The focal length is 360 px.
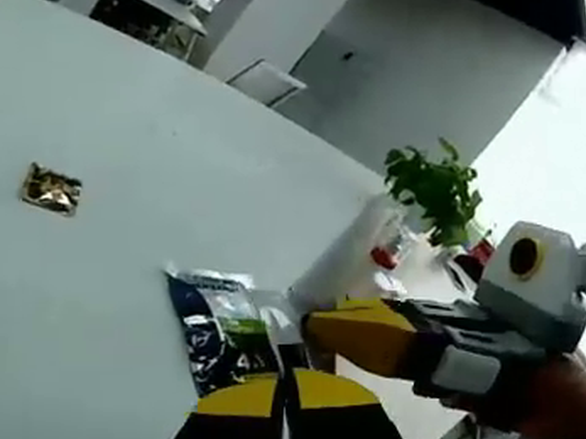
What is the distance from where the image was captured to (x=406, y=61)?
2.973 m

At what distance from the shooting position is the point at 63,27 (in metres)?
0.629

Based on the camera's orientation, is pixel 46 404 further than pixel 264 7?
No

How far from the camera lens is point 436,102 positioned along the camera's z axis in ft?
8.967

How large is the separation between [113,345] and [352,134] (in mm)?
3184

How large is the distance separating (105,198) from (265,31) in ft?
9.191

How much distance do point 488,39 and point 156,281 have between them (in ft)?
10.704

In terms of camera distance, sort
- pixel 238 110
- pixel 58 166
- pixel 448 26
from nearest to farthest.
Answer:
pixel 58 166
pixel 238 110
pixel 448 26

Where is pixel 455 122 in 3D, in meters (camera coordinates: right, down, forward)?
(1.319, -0.771, 2.605)

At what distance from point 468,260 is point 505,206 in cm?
108.0

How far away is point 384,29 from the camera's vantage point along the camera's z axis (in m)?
3.191

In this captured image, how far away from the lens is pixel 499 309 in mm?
196

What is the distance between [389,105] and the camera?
118.70 inches

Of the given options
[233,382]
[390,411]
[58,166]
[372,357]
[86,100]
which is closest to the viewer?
[372,357]

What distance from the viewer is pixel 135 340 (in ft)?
0.858

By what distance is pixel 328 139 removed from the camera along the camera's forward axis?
339.4 cm

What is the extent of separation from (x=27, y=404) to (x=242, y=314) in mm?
239

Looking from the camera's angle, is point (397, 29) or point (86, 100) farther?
point (397, 29)

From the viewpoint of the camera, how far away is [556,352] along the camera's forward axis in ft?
0.534

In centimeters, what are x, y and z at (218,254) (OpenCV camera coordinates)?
(-9.1, 4.3, 43.0)

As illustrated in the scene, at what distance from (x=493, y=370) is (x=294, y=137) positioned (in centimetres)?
111.8

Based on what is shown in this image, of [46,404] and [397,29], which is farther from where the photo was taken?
[397,29]

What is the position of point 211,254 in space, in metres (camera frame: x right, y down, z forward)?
(-0.097, 0.042, 0.421)
